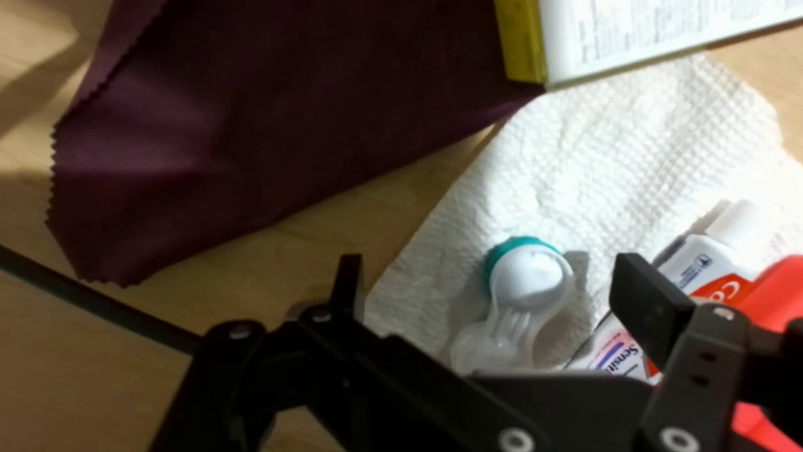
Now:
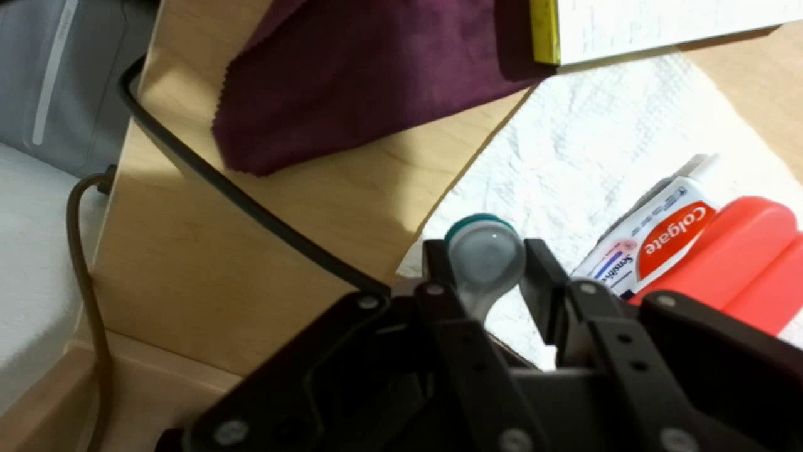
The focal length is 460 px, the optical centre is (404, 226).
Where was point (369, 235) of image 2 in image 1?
hidden
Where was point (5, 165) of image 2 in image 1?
out of view
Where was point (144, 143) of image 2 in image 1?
out of view
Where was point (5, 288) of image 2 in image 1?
out of view
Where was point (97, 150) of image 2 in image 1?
hidden
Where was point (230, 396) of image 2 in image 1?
on the gripper
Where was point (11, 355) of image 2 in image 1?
out of view
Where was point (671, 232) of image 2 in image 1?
hidden
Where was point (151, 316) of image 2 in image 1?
out of view
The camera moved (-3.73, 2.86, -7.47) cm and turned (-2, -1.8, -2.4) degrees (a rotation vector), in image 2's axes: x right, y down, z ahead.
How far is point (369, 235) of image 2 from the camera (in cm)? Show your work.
Same point in image 1: hidden, so can't triangulate
Depth by eye: about 25.8 cm
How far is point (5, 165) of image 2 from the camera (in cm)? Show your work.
Same point in image 1: out of view, so can't triangulate
Depth by eye: about 77.6 cm
